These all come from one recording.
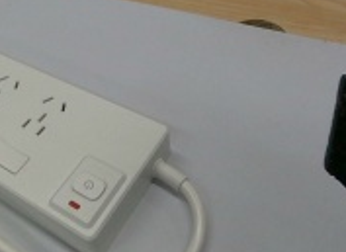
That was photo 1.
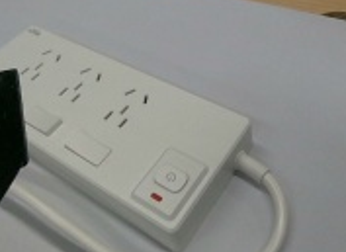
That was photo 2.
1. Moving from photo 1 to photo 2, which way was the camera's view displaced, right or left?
Left.
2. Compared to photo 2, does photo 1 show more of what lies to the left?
No.
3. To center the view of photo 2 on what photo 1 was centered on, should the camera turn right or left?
Right.
